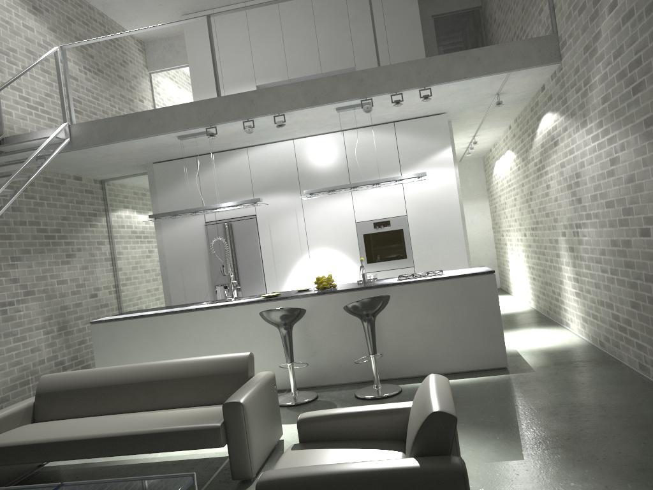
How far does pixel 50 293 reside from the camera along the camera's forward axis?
739 centimetres

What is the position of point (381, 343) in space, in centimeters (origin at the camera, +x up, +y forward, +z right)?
(-101, 578, 56)

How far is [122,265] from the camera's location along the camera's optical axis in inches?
353

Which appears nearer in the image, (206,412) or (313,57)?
(206,412)

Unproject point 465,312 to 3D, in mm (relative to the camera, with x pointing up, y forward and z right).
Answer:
(-677, 5641, 1384)

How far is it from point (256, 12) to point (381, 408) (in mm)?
8813

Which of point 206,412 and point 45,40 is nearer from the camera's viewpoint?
point 206,412

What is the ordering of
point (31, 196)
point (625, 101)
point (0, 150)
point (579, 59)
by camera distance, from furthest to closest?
point (31, 196) > point (0, 150) > point (579, 59) > point (625, 101)

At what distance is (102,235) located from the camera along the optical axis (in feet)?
29.0

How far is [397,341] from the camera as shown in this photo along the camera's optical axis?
575 cm

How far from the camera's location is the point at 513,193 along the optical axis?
9.70 metres

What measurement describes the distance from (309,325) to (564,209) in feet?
10.6

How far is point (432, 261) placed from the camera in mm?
7553

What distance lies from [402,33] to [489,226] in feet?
17.0

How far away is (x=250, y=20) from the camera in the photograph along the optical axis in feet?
33.1

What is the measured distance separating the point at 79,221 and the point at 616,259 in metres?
7.00

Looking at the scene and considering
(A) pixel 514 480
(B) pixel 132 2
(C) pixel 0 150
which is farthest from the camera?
(B) pixel 132 2

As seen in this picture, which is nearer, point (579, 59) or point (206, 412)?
point (206, 412)

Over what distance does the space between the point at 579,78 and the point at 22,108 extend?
21.8ft

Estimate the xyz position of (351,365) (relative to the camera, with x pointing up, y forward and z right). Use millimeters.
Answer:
(-1239, 5829, 260)

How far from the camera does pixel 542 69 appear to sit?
6.06 m

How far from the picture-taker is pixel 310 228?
7814mm

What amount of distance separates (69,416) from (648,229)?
15.3 feet
